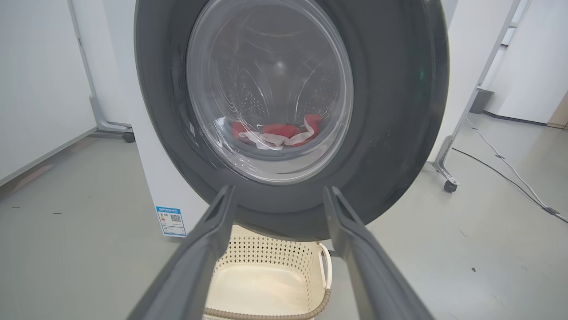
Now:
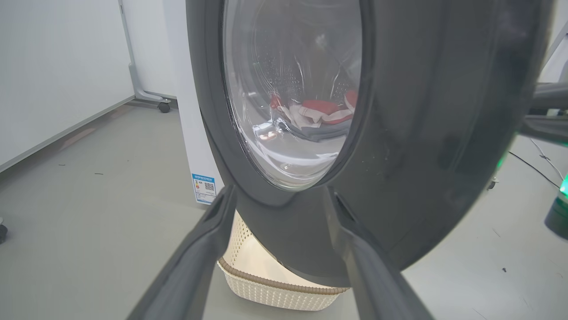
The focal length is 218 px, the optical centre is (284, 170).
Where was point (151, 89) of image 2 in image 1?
[114, 119]
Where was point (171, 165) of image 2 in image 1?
[139, 197]
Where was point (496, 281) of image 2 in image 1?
[465, 280]
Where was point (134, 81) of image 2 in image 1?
[95, 112]
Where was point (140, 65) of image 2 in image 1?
[103, 97]
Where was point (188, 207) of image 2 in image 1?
[156, 241]
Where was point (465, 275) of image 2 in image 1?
[436, 278]
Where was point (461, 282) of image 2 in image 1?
[433, 285]
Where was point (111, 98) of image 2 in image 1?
[71, 132]
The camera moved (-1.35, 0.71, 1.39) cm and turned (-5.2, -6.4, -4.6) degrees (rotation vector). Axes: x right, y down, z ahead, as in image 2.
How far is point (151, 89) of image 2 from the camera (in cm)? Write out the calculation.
In image 1: (114, 119)
Lens distortion: small
With the camera's turn undone = (114, 119) rotated by (5.2, 6.4, 4.6) degrees = (151, 90)
Shift in y = 90 - 89 = 1 px, too small to triangulate
Depth by eye: about 113.0 cm
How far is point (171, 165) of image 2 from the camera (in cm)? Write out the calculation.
In image 1: (139, 197)
Lens distortion: small
With the camera's turn undone = (139, 197) rotated by (5.2, 6.4, 4.6) degrees = (172, 166)
Shift in x = 172 - 171 = 1 px, too small to triangulate
Depth by eye: about 82.4 cm
